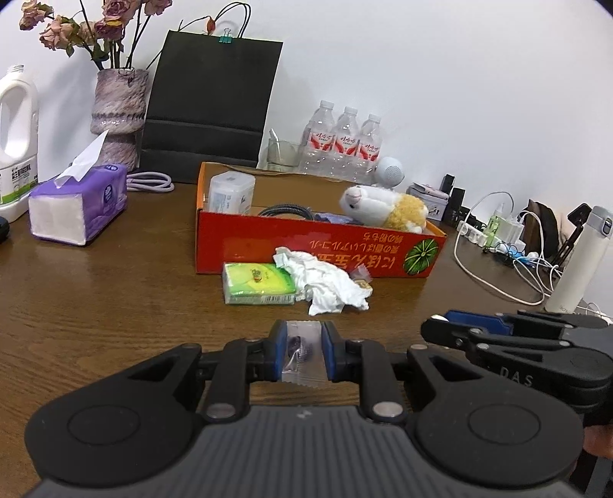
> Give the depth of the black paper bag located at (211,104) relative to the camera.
roughly 19.4 in
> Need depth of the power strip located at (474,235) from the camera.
roughly 26.2 in
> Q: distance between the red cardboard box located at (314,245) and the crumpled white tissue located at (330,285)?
roughly 2.1 in
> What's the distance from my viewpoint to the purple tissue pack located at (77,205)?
roughly 9.5 in
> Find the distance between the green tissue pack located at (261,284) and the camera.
roughly 10.4 in
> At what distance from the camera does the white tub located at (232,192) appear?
roughly 12.1 in
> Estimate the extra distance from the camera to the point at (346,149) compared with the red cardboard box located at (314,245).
roughly 13.5 in
